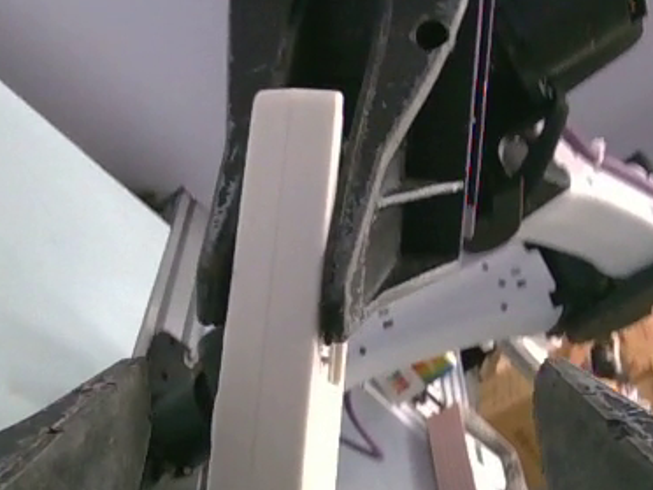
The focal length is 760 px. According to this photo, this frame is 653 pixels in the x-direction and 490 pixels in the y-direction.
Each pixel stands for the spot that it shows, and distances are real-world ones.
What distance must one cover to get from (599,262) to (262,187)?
38.9 centimetres

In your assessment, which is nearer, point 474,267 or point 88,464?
point 88,464

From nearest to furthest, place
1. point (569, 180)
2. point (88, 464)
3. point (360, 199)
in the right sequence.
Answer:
point (88, 464) → point (360, 199) → point (569, 180)

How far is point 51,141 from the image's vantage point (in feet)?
2.287

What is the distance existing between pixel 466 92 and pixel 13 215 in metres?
0.495

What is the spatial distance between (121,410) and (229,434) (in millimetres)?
26

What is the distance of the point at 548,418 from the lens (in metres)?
0.134

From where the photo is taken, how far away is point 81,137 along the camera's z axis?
789 millimetres

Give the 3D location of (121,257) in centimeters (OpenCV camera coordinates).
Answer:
(-18.3, 1.2, 68.6)

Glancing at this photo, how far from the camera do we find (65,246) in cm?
63.4

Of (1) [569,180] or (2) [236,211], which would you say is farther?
(1) [569,180]

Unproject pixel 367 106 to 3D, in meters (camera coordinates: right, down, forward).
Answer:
(0.010, -0.031, 0.172)

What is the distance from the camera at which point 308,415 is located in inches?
5.65

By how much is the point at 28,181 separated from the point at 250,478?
1.838ft

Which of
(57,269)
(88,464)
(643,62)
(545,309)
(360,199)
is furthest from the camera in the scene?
(643,62)

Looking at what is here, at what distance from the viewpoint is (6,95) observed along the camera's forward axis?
2.235ft

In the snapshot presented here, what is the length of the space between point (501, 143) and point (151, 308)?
43.9 cm

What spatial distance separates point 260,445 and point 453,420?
0.890 meters

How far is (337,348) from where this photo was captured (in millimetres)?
162

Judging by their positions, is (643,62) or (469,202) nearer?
(469,202)

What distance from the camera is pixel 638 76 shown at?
0.748 m

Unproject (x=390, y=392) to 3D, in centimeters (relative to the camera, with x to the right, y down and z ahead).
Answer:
(8.3, 19.0, 96.2)

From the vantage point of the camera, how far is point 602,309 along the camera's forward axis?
0.520 m
